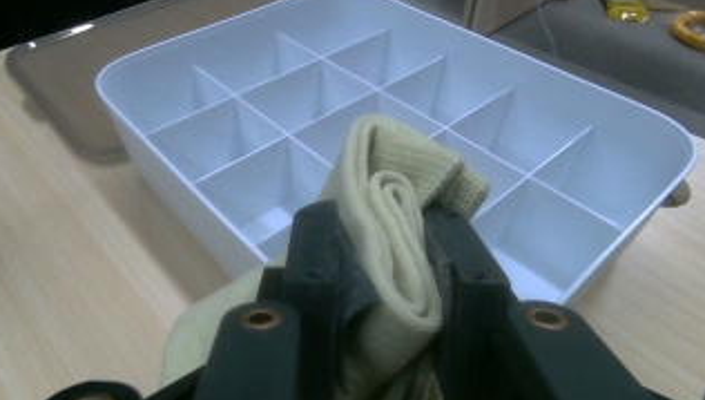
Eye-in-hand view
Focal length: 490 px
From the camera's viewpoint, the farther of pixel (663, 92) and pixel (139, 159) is pixel (663, 92).
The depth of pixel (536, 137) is 35.0 centimetres.
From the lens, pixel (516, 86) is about 34.7 centimetres away.
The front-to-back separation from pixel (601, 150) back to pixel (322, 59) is 5.5 centimetres.
